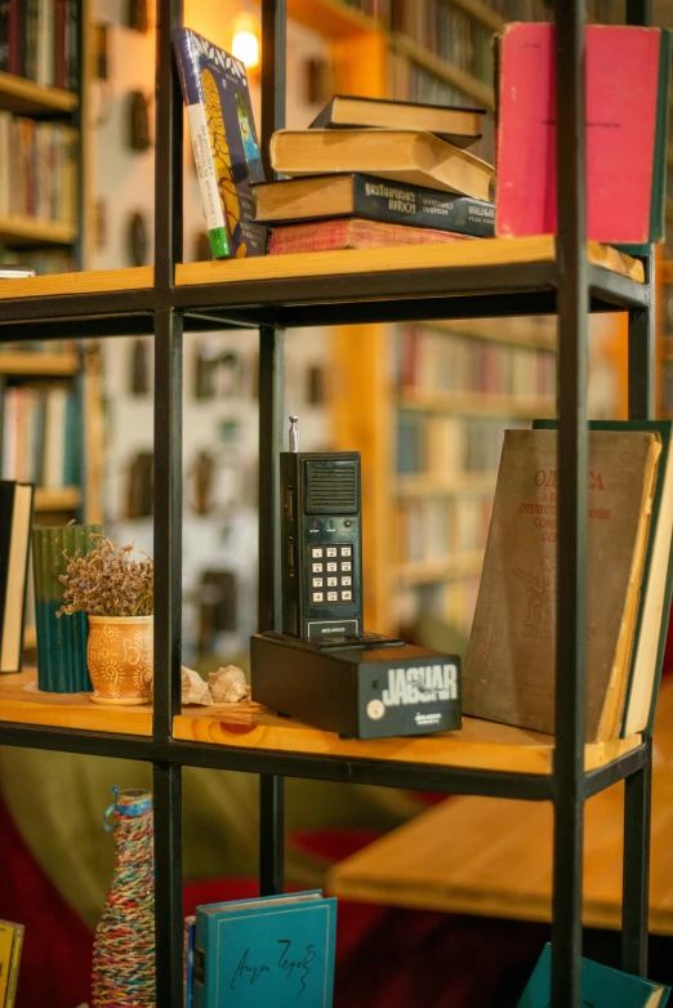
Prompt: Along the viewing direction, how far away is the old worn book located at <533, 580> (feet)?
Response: 5.4

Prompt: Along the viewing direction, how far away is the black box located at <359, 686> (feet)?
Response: 5.1

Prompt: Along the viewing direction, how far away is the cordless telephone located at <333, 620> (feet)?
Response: 5.6

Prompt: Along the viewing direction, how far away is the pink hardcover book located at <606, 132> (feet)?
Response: 5.1

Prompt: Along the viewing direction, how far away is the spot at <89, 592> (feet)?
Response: 5.9

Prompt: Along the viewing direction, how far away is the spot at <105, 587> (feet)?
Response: 5.9

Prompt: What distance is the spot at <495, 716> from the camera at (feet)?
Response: 5.5

